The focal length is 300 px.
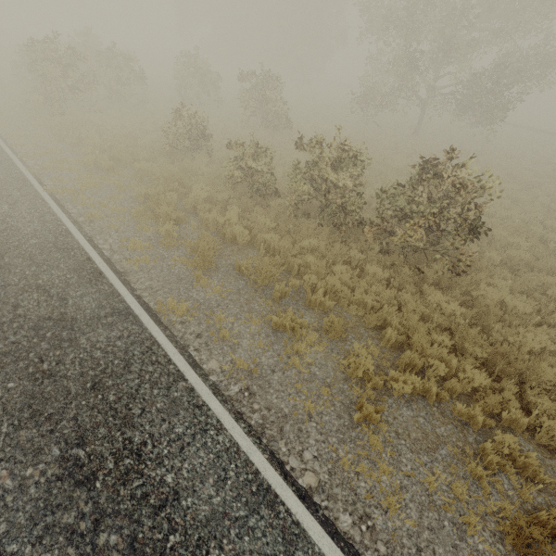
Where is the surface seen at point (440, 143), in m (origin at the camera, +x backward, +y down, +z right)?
(-22.62, -10.07, 12.14)

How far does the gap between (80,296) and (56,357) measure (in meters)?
1.54

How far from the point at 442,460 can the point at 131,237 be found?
27.7 feet

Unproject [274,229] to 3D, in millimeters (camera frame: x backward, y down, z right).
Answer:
(-9433, -1534, -116)

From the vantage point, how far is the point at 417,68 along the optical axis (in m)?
17.5

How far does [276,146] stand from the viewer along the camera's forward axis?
17.1m

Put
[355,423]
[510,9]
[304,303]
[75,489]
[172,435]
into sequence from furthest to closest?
[510,9] > [304,303] > [355,423] > [172,435] > [75,489]

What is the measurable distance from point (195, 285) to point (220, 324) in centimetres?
138

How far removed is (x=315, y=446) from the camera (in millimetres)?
4436

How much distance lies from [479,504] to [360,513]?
1.74 m

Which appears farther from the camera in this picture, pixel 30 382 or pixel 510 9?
pixel 510 9

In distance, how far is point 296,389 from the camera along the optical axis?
202 inches

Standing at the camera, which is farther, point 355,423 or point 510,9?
point 510,9

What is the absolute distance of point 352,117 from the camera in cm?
2705

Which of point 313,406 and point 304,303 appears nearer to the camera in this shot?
point 313,406

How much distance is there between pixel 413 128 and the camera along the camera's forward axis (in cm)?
2624

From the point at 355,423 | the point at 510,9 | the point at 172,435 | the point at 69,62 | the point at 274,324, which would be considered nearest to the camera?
the point at 172,435

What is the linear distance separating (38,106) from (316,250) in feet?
60.5

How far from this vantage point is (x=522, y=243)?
10148 millimetres

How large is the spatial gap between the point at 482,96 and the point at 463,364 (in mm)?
19717

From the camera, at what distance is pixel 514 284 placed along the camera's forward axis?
8453mm

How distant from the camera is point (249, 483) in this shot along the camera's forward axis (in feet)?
12.4
